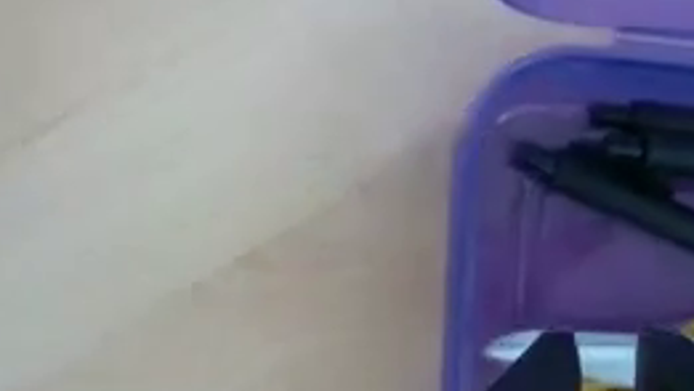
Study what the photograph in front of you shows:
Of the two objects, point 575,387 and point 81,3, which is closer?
point 575,387

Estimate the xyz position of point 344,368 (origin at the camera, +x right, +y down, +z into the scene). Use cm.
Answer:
(0.0, 4.3, 21.8)

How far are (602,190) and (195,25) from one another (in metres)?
0.105

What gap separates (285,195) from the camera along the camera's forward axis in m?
0.216

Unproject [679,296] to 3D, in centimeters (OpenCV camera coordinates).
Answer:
(8.6, 2.6, 21.3)

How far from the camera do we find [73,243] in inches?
8.34

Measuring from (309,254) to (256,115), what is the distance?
3.6 cm

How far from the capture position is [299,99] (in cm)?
21.6

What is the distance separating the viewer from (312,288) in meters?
0.217

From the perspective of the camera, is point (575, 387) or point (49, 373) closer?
point (575, 387)

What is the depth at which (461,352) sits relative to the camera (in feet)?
0.689

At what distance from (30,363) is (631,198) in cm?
14.6

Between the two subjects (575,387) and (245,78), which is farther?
(245,78)

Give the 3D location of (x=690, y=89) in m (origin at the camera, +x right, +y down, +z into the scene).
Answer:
(0.084, -0.026, 0.202)

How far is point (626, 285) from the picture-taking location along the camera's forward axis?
213 millimetres

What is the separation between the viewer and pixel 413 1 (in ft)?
0.718

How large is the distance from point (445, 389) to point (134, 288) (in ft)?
0.259

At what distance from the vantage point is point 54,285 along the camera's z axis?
211mm

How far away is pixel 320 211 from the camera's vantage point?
217 millimetres

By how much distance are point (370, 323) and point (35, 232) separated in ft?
0.263

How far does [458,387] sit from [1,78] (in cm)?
12.8
